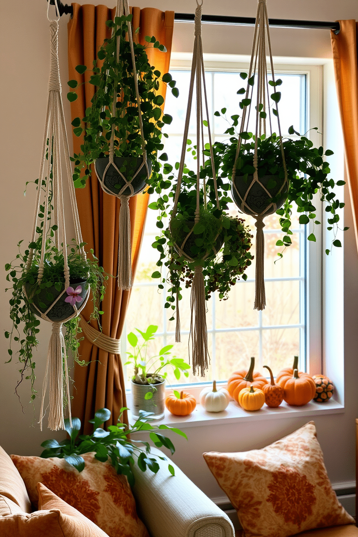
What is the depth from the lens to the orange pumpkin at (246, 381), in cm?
260.0
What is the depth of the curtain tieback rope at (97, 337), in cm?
222.7
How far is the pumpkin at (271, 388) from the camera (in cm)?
256.2
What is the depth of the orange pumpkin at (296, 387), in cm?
257.6
